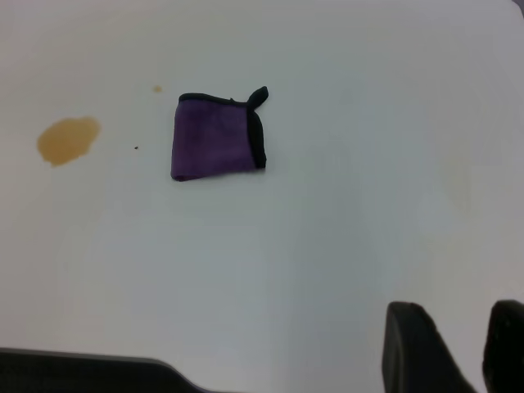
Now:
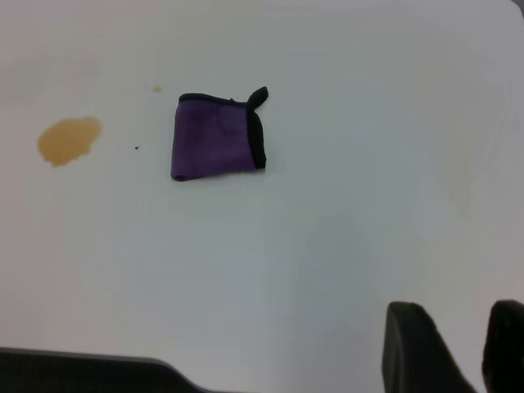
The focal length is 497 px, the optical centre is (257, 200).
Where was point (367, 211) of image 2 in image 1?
[367, 211]
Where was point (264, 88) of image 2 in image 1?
[264, 88]
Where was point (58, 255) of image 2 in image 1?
[58, 255]
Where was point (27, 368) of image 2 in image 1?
[27, 368]
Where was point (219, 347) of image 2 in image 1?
[220, 347]
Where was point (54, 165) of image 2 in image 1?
[53, 165]
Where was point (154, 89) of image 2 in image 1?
[154, 89]
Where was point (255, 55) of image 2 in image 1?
[254, 54]
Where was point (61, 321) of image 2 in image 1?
[61, 321]
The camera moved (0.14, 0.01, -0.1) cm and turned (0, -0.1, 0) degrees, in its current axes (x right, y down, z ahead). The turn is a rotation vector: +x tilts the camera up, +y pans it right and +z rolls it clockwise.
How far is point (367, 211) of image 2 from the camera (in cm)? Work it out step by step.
Same point in image 1: (367, 211)
Lens distortion: small
Without the rotation = (367, 211) rotated by (0, 0.1, 0) degrees = (368, 211)
Disparity in x = 368 − 367 = 1 px, too small to triangulate
Depth by eye ≈ 54.0 cm
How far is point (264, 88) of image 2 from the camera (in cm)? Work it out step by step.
Same point in image 1: (264, 88)
Lens distortion: small
Without the rotation = (264, 88) rotated by (0, 0.1, 0) degrees = (265, 88)
Disparity in x = 265 − 264 = 1 px, too small to triangulate
Depth by eye ≈ 63.1 cm
